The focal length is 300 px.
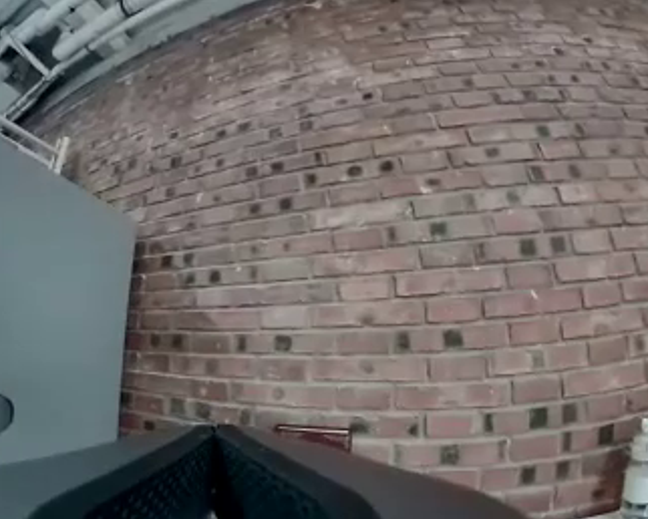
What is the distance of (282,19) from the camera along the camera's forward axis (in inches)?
39.66

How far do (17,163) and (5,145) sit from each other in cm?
4.4

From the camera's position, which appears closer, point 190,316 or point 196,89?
point 190,316

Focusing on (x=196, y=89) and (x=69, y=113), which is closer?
(x=196, y=89)

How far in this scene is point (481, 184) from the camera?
2.343 ft

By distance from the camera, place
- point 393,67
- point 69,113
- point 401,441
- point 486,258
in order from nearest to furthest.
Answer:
point 401,441, point 486,258, point 393,67, point 69,113

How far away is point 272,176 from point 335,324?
420mm

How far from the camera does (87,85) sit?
119.5cm

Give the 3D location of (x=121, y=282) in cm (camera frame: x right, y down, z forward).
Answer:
(-51.8, 5.8, 66.8)

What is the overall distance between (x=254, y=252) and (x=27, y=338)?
0.549 meters

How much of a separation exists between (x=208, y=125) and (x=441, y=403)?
0.991m

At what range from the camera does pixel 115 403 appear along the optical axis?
586mm

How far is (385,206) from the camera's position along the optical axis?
0.733 meters

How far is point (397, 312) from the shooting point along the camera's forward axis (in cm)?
65.9

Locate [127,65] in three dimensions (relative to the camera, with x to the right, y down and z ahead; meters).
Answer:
(-0.886, -1.000, 1.148)

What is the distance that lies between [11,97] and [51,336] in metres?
1.840

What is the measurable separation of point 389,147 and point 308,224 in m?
0.281

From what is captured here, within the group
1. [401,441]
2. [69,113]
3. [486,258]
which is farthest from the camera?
[69,113]

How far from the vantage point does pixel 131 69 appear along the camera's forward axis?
1126 millimetres

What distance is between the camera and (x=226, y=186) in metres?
0.819

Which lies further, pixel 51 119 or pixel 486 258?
pixel 51 119

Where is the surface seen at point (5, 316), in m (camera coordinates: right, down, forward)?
(-0.537, 0.099, 0.327)

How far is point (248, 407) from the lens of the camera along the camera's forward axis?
63.6cm
